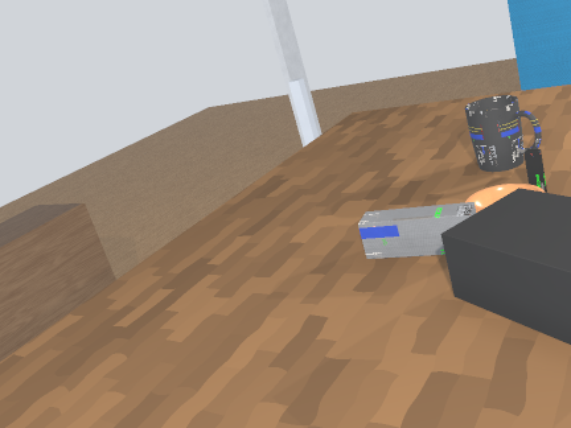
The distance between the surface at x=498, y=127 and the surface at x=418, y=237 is 29.1 cm.
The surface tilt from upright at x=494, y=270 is 0°.
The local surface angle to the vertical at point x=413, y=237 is 0°.
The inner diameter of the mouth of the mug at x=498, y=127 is 7.8 cm.
